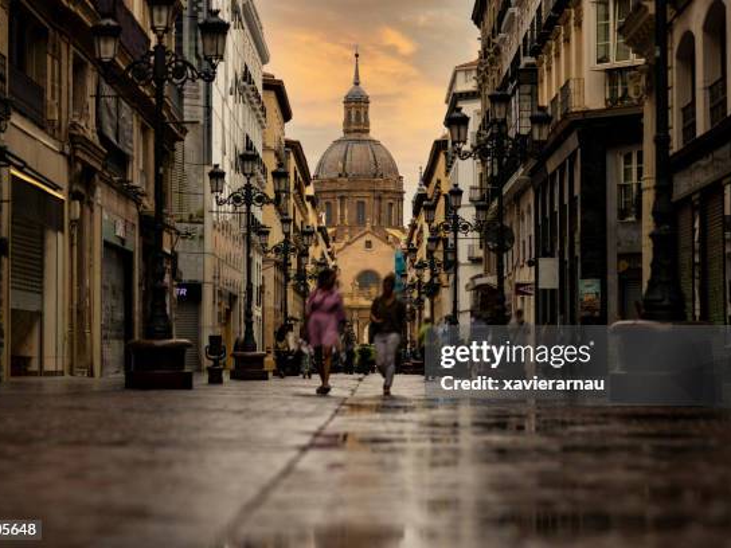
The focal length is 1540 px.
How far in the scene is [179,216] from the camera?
51.9 metres

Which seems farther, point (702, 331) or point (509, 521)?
point (702, 331)

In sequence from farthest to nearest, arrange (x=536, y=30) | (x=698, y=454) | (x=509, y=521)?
1. (x=536, y=30)
2. (x=698, y=454)
3. (x=509, y=521)

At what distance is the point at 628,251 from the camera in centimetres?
3872

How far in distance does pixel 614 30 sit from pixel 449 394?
65.5ft

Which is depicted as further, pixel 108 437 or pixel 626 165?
pixel 626 165

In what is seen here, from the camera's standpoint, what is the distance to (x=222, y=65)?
2269 inches

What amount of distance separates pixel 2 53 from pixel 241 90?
1714 inches

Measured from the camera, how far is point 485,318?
30.5 metres

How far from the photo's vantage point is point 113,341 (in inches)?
1418

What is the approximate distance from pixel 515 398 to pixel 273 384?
9450 millimetres

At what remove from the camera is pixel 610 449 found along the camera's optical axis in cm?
924

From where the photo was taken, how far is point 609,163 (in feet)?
129

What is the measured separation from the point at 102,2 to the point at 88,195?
405 cm

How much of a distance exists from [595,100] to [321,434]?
30147 mm

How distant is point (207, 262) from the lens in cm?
5348

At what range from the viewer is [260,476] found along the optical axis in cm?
716

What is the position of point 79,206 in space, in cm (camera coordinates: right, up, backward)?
(-582, 138, -3127)

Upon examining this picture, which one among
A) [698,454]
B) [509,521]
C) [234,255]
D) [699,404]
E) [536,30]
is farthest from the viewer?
[234,255]

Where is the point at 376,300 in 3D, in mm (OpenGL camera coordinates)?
(152, -350, -20518)

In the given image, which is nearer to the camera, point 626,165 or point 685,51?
point 685,51

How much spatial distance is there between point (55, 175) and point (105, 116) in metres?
5.14

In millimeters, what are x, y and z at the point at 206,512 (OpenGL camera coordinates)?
(-591, -885, -5702)
